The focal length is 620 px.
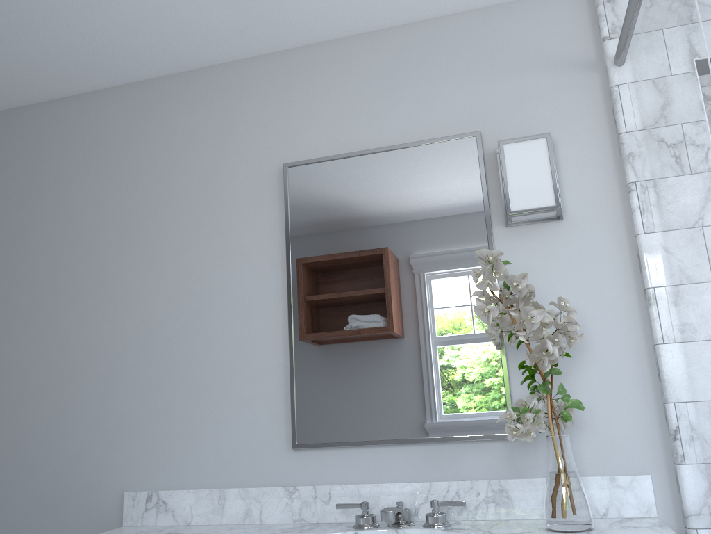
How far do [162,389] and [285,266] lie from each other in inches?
24.0

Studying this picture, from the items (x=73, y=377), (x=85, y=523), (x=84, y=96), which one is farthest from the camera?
(x=84, y=96)

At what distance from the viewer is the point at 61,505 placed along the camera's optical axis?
216cm

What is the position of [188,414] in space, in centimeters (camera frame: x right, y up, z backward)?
(-57, -51, -211)

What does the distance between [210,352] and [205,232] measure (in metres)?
0.44

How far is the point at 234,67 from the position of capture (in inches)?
93.4

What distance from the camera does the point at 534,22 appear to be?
6.86 ft

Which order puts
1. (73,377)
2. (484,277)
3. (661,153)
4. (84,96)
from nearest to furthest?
(484,277) < (73,377) < (84,96) < (661,153)

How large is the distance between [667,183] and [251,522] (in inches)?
129

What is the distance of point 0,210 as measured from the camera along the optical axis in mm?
2523

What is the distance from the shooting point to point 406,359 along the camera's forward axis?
6.32 ft

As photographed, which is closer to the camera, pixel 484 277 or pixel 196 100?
pixel 484 277

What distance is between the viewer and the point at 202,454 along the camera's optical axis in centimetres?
206

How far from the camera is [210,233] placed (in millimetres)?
2242

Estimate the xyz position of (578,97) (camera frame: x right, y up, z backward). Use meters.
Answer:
(0.72, 0.55, -1.99)

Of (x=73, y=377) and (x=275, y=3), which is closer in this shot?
(x=275, y=3)

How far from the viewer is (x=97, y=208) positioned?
2.40 metres

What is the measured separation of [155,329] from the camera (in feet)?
7.26

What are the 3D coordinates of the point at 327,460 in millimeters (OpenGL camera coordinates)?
(-89, -612, -1949)

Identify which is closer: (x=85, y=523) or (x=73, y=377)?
(x=85, y=523)

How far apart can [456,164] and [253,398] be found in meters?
1.03

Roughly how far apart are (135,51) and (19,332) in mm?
1156

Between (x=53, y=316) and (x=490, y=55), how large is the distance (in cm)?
186
